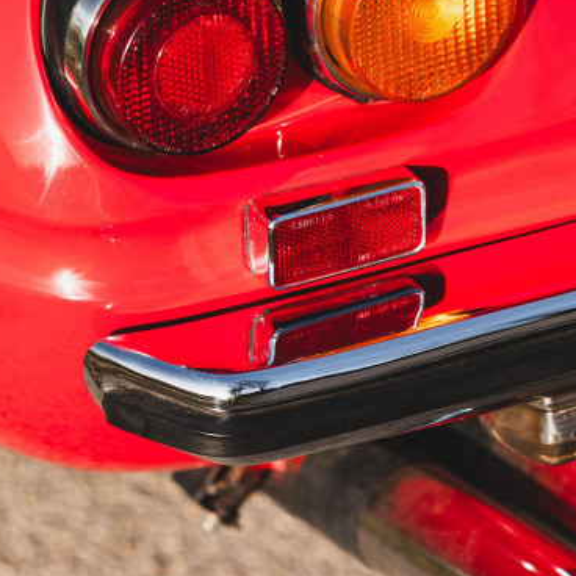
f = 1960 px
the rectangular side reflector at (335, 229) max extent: 3.4 in
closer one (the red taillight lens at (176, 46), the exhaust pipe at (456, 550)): the red taillight lens
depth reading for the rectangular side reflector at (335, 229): 36.7 in
